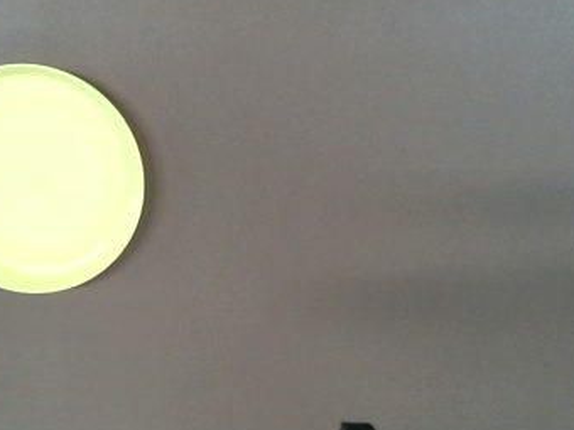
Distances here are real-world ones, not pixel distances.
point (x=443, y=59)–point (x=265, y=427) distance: 34.1 centimetres
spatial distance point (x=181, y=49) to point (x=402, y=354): 31.3 centimetres
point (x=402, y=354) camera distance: 57.4 centimetres
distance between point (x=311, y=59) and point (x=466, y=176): 15.5 centimetres
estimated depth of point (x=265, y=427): 57.9 centimetres
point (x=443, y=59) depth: 52.0 centimetres
